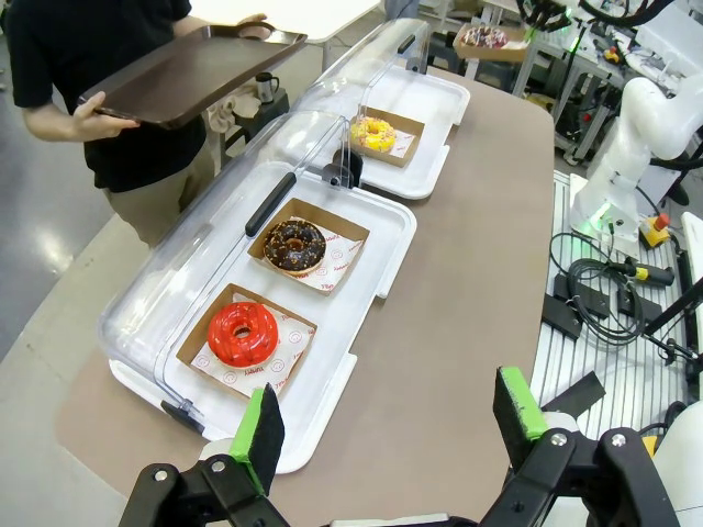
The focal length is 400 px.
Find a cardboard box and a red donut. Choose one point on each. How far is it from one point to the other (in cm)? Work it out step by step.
Cardboard box: at (401, 123), depth ≈ 80.0 cm
Red donut: at (243, 332), depth ≈ 50.6 cm
Gap in the image plane ≈ 46.3 cm
Depth gap = 80.0 - 50.6 = 29.4 cm
Total distance = √(gap in the image plane² + depth gap²) = √(46.3² + 29.4²) = 54.8 cm
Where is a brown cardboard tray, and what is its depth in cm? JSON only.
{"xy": [171, 85], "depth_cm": 53.3}
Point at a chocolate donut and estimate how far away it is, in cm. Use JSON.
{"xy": [297, 244], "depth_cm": 58.8}
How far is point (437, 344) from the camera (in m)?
0.55
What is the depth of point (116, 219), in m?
1.73
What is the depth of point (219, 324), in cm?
49.3
